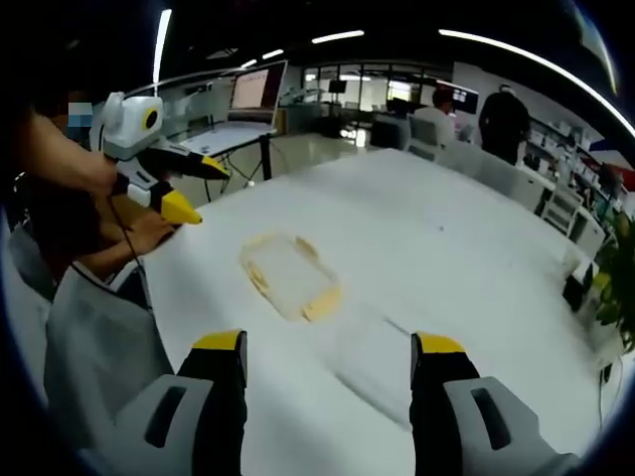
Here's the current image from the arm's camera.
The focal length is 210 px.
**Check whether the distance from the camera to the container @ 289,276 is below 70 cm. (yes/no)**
Yes.

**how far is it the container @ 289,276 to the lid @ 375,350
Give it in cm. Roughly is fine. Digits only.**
18

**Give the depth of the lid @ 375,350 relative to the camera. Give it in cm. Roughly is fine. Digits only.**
24

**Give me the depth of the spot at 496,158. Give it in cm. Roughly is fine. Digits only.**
68

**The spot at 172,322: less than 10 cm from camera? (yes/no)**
No.

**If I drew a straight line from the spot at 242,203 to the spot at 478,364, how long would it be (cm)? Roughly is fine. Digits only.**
60

